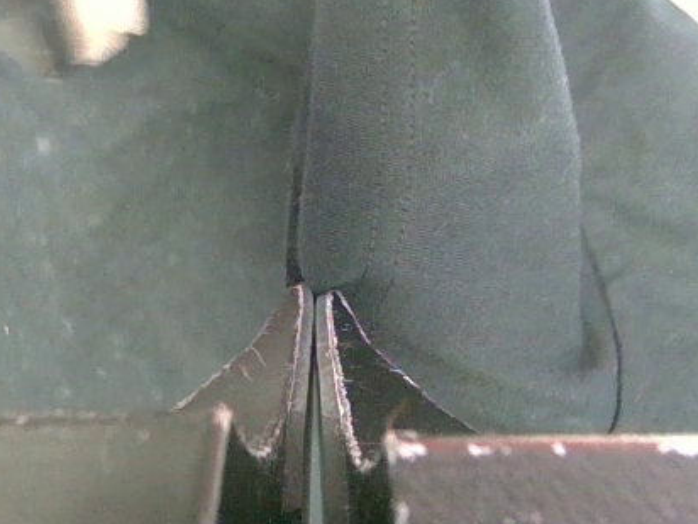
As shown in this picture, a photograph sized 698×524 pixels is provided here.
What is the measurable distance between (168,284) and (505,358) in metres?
0.113

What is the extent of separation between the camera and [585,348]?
185mm

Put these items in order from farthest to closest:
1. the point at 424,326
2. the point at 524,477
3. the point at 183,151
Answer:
the point at 183,151 > the point at 424,326 > the point at 524,477

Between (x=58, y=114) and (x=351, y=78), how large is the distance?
0.384 feet

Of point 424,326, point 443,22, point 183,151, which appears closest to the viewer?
point 443,22

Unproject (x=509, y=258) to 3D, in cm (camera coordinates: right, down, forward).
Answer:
(3.8, -0.1, 16.3)

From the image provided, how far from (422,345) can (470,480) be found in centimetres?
13.7

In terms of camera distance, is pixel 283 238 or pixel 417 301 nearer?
pixel 417 301

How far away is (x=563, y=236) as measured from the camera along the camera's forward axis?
0.164 meters

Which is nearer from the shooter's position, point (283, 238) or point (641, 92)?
point (641, 92)

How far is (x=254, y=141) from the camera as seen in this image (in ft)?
0.683

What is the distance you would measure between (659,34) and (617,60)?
0.013 metres

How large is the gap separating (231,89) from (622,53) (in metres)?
0.116

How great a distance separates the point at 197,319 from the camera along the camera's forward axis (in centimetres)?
22.5

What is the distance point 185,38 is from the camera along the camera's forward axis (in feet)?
0.665

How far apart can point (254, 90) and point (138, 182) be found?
0.050 metres

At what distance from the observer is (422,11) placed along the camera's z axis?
0.476 ft

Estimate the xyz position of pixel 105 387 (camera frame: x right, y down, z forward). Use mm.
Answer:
(-87, 44, 236)

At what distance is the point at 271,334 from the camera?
0.112 meters

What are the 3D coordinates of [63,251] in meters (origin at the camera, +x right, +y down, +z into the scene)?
(-0.098, -0.003, 0.225)

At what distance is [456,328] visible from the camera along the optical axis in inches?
6.61

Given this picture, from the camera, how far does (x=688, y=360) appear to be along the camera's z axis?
0.683 ft

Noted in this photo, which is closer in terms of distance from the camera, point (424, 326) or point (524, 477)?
point (524, 477)
